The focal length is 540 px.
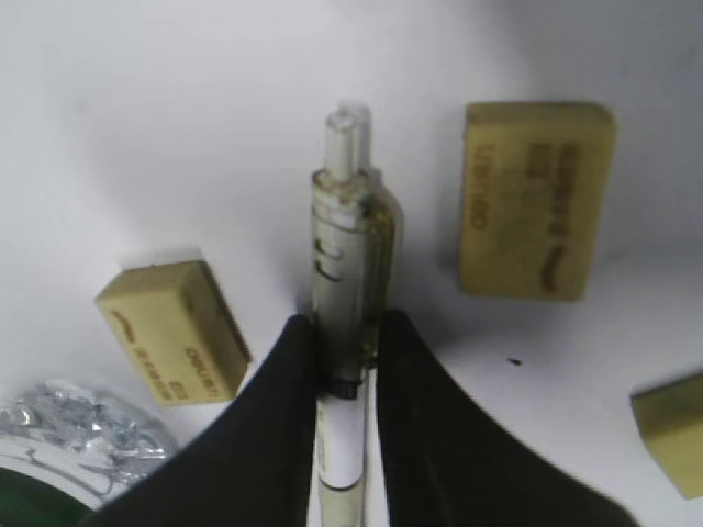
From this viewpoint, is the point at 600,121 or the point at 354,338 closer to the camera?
the point at 600,121

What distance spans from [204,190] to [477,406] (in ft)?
0.216

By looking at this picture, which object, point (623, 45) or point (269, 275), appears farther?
point (269, 275)

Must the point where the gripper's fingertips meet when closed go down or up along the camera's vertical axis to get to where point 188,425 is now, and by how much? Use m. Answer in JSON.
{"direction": "down", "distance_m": 0.025}

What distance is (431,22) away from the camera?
85 mm

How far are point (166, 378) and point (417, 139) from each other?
0.077 meters

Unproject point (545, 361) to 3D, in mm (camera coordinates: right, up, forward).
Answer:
(41, -26, 117)

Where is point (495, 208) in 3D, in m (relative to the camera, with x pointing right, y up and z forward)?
(0.023, 0.006, 0.087)

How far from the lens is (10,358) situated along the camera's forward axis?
14.7 centimetres

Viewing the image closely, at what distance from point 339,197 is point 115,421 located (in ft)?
0.334

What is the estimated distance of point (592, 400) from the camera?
12.1cm

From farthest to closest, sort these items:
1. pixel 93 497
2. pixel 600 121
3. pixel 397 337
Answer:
pixel 93 497
pixel 397 337
pixel 600 121

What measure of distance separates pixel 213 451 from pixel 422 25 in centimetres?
7.0

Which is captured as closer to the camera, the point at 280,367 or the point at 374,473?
the point at 280,367

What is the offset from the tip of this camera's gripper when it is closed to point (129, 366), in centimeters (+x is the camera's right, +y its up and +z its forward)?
(-5.7, -0.6, 2.0)

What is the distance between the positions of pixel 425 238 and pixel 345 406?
0.144 feet

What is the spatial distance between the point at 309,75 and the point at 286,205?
2.7 centimetres

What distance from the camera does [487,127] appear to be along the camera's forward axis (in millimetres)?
80

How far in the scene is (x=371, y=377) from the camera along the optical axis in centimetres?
12.6

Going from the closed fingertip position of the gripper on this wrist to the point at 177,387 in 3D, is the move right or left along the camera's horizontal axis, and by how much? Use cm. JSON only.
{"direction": "left", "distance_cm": 3.9}

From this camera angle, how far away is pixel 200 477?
6.4cm

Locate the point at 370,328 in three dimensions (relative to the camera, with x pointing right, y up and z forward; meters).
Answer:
(0.003, -0.018, 0.111)

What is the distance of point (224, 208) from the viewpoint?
110 mm

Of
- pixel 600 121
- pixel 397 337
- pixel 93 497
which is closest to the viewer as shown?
pixel 600 121

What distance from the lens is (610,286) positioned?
0.105 metres

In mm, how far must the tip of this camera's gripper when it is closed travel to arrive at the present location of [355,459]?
31

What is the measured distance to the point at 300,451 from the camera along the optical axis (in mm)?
85
